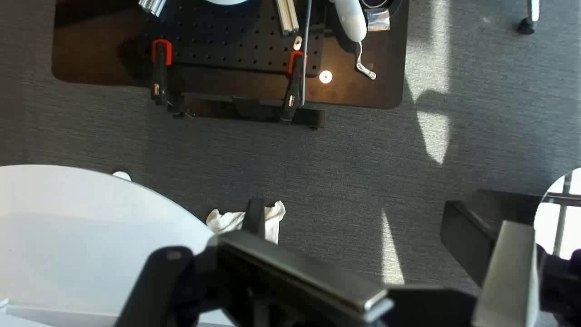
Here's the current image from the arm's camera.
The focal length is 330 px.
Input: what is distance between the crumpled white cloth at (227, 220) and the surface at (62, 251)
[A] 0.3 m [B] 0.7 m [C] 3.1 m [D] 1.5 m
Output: B
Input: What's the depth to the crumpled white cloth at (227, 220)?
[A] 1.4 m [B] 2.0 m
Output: A
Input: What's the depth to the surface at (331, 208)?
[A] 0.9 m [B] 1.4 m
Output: B
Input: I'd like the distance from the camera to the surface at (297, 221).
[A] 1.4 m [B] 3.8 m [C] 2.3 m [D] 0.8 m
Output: A
